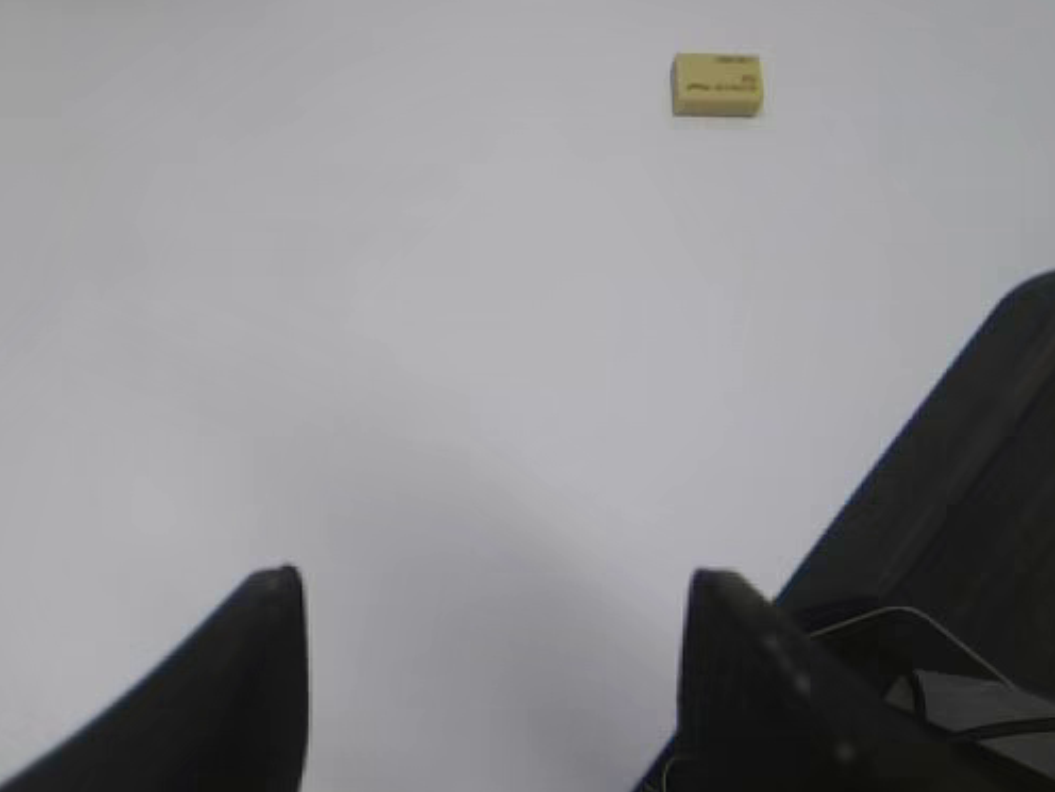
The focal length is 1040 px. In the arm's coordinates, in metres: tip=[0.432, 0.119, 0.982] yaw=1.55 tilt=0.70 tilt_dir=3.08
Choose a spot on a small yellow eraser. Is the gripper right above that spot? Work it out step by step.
Small yellow eraser: at (717, 81)
Where the gripper would land: (457, 707)
Error right in the image ≈ 0.091 m
Error up in the image ≈ 0.219 m
Image right, in the arm's axes = (cos(yaw), sin(yaw)) = (cos(1.55), sin(1.55)) = (0.021, 1.000)
Image up, in the arm's axes = (-sin(yaw), cos(yaw)) = (-1.000, 0.021)
Move = error right · image right + error up · image up = 0.091 · (0.021, 1.000) + 0.219 · (-1.000, 0.021) = (-0.217, 0.096) m
Goal = tip + move = (0.432, 0.119) + (-0.217, 0.096) = (0.215, 0.215) m
Length of the move = √((-0.217)² + 0.096²) = 0.237 m
Lined up (within 0.02 m)? 0.237 ≥ 0.02, so no
